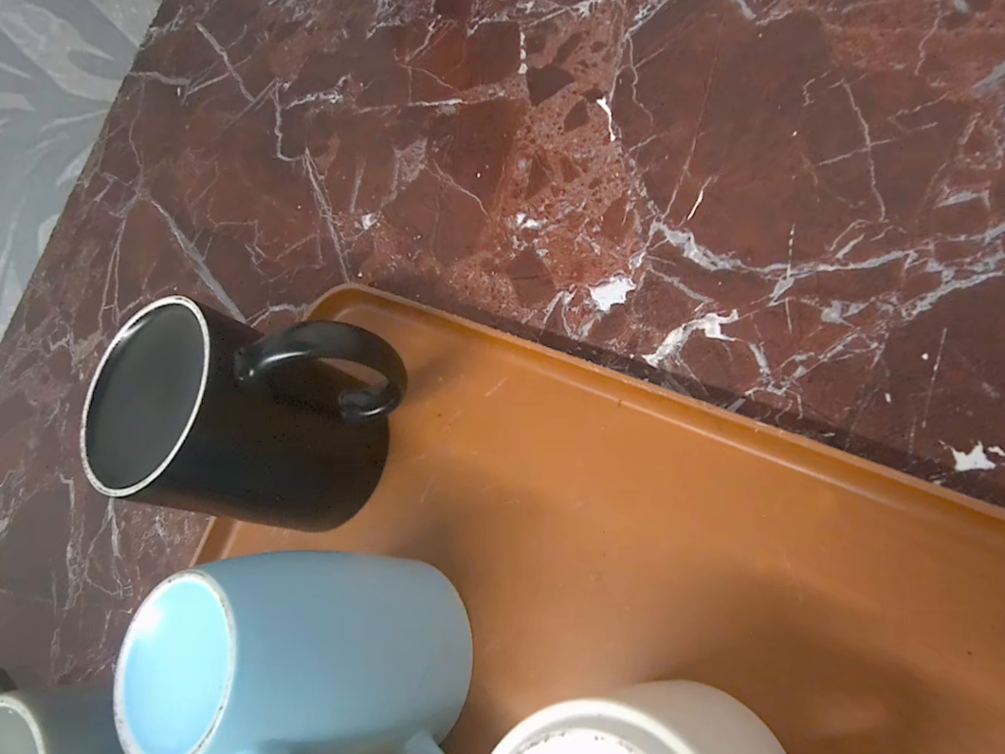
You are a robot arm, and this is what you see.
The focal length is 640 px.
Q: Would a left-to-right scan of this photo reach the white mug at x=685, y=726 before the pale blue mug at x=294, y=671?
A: no
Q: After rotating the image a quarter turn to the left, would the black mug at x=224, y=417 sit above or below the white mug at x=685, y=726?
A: below
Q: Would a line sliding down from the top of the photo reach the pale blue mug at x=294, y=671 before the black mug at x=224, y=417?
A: no
